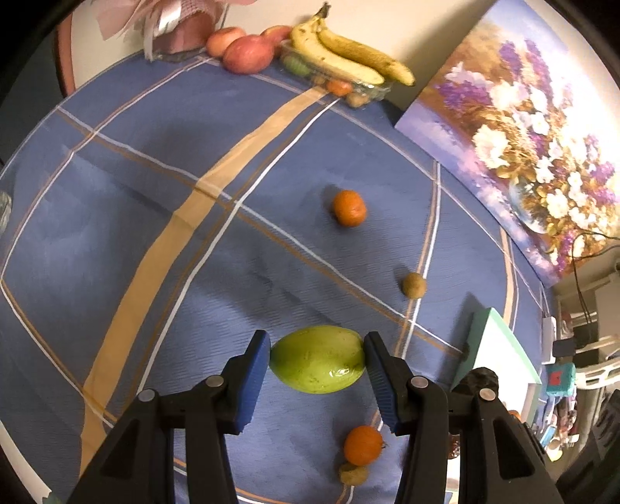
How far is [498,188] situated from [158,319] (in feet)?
1.71

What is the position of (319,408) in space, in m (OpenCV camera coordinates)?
(0.005, 0.107, 0.167)

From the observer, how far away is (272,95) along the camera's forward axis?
254 millimetres

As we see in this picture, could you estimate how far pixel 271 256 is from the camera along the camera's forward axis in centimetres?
19.0

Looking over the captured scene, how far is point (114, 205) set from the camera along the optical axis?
0.15 meters

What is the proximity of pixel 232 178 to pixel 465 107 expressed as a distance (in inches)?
14.08

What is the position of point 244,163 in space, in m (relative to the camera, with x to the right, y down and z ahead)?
(-0.067, -0.105, 0.206)

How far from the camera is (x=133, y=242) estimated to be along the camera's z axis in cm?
15.2

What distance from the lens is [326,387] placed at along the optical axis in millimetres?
104

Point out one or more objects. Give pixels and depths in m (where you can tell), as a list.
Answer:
- green oval fruit [318, 361]: 0.102 m
- back wall stand bananas [349, 54]

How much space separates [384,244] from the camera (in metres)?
0.23

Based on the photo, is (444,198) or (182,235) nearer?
(182,235)

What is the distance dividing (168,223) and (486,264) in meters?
0.41

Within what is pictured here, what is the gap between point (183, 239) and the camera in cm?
16.8

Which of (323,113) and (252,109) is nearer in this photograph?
(252,109)

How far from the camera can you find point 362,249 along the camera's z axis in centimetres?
22.3

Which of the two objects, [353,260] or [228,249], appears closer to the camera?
[228,249]

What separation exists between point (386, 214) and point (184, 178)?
0.21 meters
